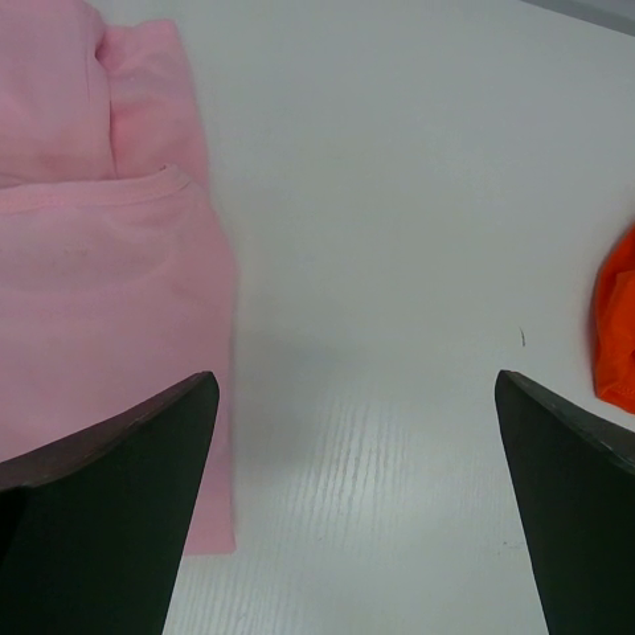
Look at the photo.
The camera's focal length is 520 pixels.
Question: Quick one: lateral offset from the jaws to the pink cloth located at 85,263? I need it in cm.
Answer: Left by 16.8 centimetres.

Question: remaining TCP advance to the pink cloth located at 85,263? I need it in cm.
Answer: About 14.9 centimetres.

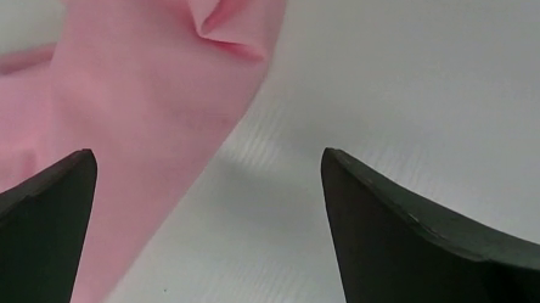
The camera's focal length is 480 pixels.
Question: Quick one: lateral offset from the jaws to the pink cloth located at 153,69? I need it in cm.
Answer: Left by 3.6 centimetres.

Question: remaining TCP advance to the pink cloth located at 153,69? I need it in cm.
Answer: About 13.6 centimetres.

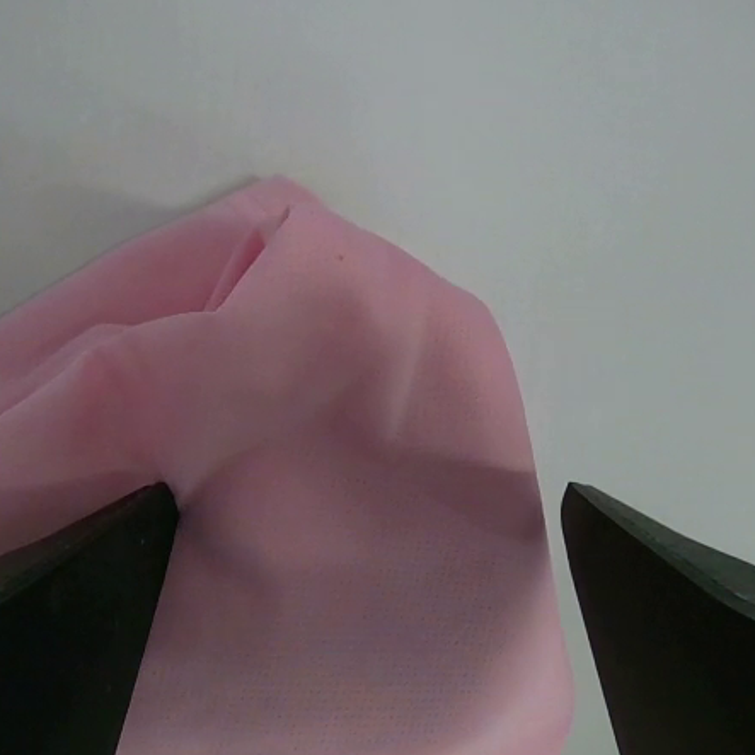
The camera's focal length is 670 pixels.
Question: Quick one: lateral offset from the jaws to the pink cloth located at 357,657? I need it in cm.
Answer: Left by 0.2 centimetres.

